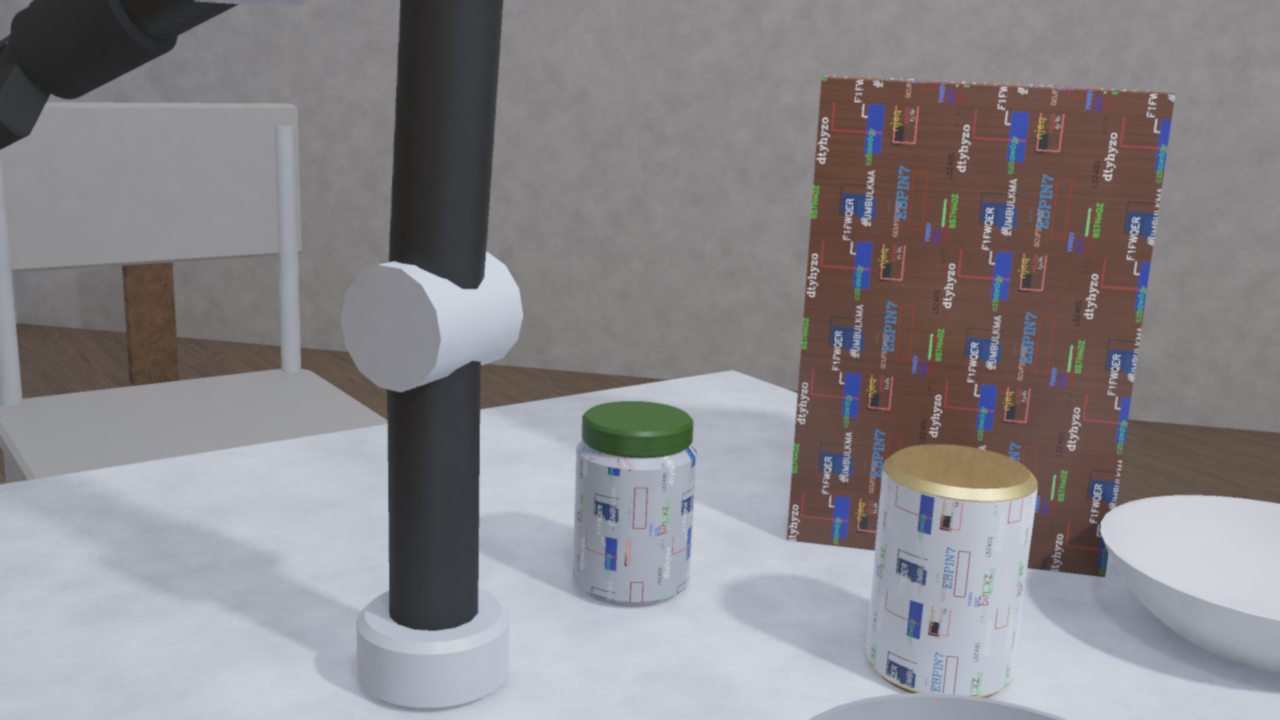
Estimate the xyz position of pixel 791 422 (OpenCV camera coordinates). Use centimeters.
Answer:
(12.7, 5.2, 104.6)

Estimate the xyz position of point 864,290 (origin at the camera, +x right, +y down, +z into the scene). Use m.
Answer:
(0.135, -0.042, 0.747)

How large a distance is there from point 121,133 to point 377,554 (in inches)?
44.26

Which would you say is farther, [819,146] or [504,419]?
[504,419]

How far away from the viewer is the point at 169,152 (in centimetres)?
168.9

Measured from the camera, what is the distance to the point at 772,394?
1127 millimetres

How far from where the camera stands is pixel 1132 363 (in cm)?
72.6

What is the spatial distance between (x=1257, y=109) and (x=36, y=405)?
292.4cm

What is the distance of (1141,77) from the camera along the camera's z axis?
3.221 meters

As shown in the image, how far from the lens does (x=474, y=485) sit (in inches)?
22.77

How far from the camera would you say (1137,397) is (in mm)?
3417

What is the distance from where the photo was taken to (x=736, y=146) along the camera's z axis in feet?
11.307

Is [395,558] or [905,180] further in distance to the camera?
[905,180]

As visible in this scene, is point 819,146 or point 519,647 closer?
point 519,647

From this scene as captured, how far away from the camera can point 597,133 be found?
11.502ft

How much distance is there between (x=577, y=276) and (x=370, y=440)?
8.788 ft

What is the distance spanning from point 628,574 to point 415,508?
0.158m
